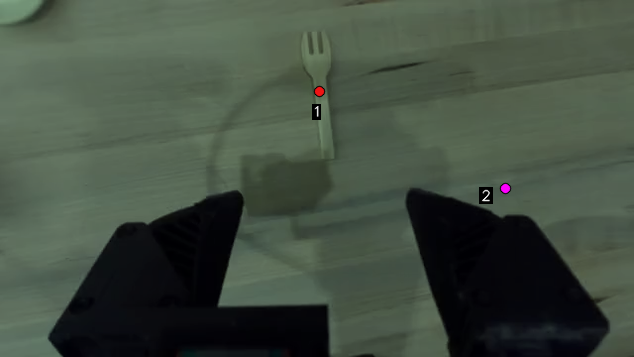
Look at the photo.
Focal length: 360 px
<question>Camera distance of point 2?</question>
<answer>Around 36 centimetres</answer>
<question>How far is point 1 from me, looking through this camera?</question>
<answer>Around 32 centimetres</answer>
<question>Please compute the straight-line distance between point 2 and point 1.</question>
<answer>Around 21 centimetres</answer>
